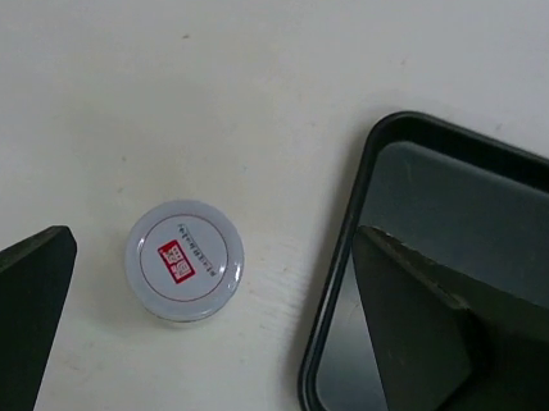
Do I correct left or right to get aligned with the black tray located at (517, 220)?
right
How far must I push the gripper forward so the fingertips line up with the black tray located at (517, 220)?
0.133 m
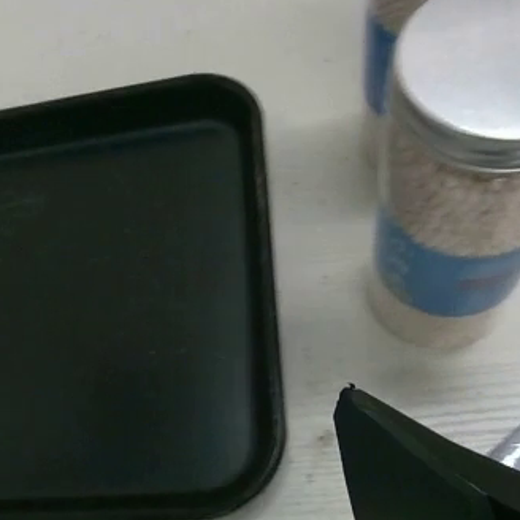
Do I correct left or right to get aligned with the silver lid located at (514, 61)?
right
How far must I push the gripper forward so the fingertips line up with the black tray located at (56, 262)?
0.171 m
